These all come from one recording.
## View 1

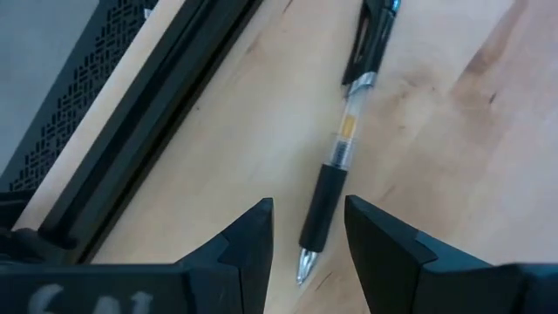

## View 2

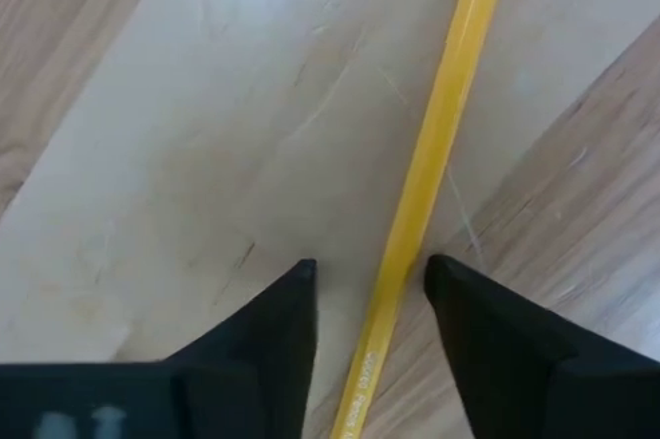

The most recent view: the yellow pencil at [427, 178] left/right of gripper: right
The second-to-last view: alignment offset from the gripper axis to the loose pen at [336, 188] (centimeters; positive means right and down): (+1.2, -0.4)
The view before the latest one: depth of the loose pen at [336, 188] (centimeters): 11.7
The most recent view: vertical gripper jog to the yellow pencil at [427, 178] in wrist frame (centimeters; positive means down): -2.6
